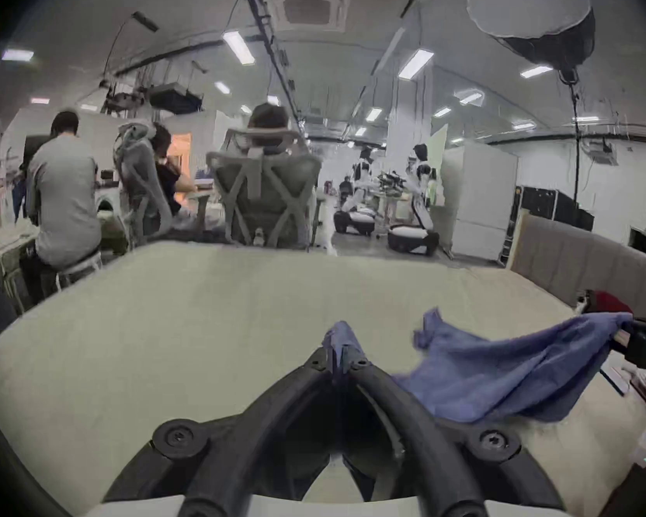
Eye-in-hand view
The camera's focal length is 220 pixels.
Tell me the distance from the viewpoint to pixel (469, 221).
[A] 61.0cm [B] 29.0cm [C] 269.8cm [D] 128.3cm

C

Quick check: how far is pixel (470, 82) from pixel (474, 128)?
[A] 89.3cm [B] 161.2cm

B

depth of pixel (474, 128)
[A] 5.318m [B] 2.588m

A

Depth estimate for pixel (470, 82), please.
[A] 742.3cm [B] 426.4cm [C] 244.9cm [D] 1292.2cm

B

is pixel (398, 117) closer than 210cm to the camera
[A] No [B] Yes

A

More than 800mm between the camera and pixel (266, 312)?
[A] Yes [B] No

B

